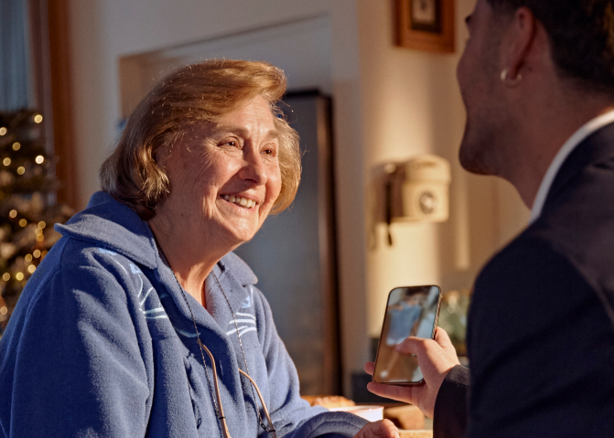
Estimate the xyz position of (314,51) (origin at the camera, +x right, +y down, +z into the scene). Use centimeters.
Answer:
(4, -91, 348)

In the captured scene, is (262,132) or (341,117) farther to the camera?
(341,117)

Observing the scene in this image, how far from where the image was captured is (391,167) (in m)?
3.24

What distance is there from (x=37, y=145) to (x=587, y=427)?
3.23 m

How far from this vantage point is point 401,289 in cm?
122

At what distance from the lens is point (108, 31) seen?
427 centimetres

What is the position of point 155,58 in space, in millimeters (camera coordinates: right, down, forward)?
(-1001, -1056, 4220)

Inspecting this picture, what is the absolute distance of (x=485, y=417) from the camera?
0.58m

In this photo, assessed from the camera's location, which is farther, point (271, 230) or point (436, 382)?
point (271, 230)

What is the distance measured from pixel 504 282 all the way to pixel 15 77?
4.51 metres

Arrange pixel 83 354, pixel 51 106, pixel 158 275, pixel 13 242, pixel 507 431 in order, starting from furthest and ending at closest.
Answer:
pixel 51 106 → pixel 13 242 → pixel 158 275 → pixel 83 354 → pixel 507 431

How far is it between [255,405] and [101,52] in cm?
364

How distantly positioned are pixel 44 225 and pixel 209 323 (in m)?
2.36

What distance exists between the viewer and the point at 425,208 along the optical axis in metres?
3.18

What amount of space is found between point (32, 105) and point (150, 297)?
3696 mm

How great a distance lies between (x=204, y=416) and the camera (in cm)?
113

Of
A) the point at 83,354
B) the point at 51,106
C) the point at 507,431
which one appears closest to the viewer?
the point at 507,431

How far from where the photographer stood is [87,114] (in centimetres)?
446

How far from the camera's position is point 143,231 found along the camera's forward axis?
3.89 feet

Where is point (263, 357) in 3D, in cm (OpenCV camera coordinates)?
(-10, 31, 143)

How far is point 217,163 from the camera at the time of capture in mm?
1260

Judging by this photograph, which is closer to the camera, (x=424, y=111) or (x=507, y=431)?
(x=507, y=431)

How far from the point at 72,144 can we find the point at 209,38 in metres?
1.44
